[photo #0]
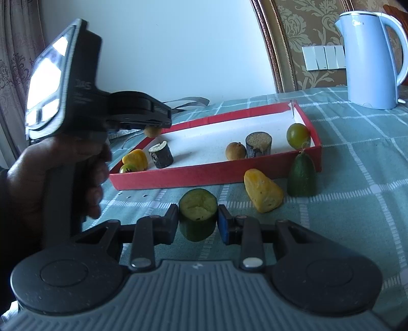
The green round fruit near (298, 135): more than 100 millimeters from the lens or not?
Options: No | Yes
Yes
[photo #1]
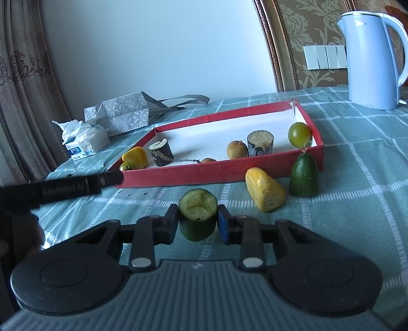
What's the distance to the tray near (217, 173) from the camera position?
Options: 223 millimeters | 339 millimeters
223 millimeters
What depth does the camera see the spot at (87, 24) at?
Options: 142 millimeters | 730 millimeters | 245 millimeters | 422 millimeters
730 millimeters
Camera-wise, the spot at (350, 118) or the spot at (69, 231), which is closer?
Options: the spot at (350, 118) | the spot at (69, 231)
the spot at (69, 231)
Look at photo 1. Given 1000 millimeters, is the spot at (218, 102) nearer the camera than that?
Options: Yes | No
Yes
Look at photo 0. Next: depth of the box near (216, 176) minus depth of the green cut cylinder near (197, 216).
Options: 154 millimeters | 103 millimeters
103 millimeters
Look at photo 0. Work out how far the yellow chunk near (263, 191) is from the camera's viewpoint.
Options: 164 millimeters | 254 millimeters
164 millimeters
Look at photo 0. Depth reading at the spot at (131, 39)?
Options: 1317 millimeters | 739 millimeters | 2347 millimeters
739 millimeters
